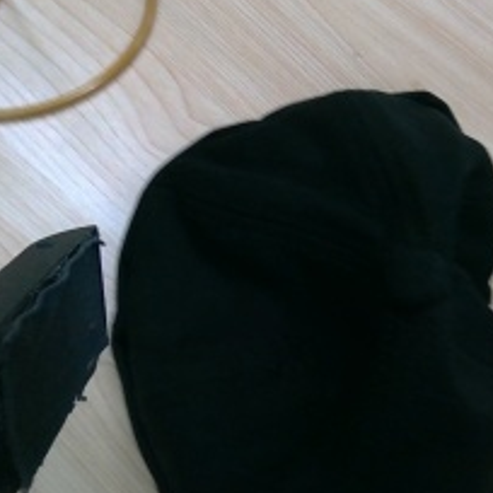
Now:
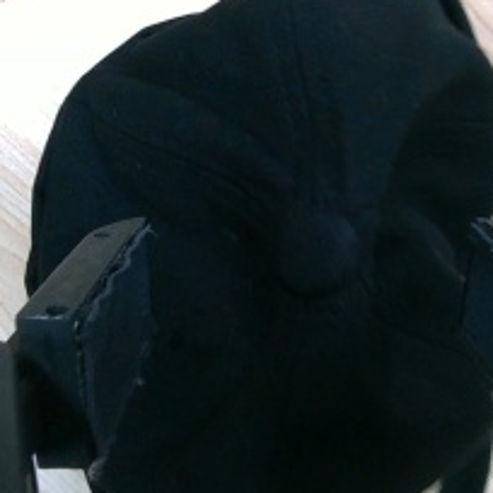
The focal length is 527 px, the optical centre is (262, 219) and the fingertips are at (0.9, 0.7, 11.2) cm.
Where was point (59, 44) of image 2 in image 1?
[121, 145]
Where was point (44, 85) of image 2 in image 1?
[108, 179]
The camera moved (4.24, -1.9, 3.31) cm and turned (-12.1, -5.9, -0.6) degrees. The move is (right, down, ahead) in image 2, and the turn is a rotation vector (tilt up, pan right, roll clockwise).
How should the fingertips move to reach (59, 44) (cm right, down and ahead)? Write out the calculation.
Same point in image 1: (121, 145)
Lens distortion: small
With the camera's turn undone = (121, 145) rotated by (12.1, 5.9, 0.6) degrees = (173, 28)
Disparity in x = 173 − 59 = 114 px
Pixels from centre = 173 − 262 = -89 px
Depth = (focal length × move right − pixels from centre × move ahead) / disparity = (527 × 4.24 − (-89) × 3.31) / 114 = (2234.48 − (-294.59)) / 114 = 2529.07 / 114 = 22.2 cm
Right of the camera = (x − centre x) × depth / focal length = (59 − 262) × 22.2 / 527 = -8.6 cm
Down from the camera = (y − centre y) × depth / focal length = (44 − 219) × 22.2 / 527 = -7.4 cm
Offset = (right, down, depth) − fingertips = (-8.6, -7.4, 22.2) − (0.9, 0.7, 11.2) = (-9.5, -8.1, 11.0) cm
Between the fingers? no
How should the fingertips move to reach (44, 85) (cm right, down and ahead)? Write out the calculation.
Same point in image 1: (108, 179)
Lens distortion: small
With the camera's turn undone = (108, 179) rotated by (12.1, 5.9, 0.6) degrees = (162, 64)
Disparity in x = 162 − 44 = 118 px
Pixels from centre = 162 − 262 = -100 px
Depth = (focal length × move right − pixels from centre × move ahead) / disparity = (527 × 4.24 − (-100) × 3.31) / 118 = (2234.48 − (-331)) / 118 = 2565.48 / 118 = 21.7 cm
Right of the camera = (x − centre x) × depth / focal length = (44 − 262) × 21.7 / 527 = -9.0 cm
Down from the camera = (y − centre y) × depth / focal length = (85 − 219) × 21.7 / 527 = -5.5 cm
Offset = (right, down, depth) − fingertips = (-9.0, -5.5, 21.7) − (0.9, 0.7, 11.2) = (-9.9, -6.2, 10.5) cm
Between the fingers? no
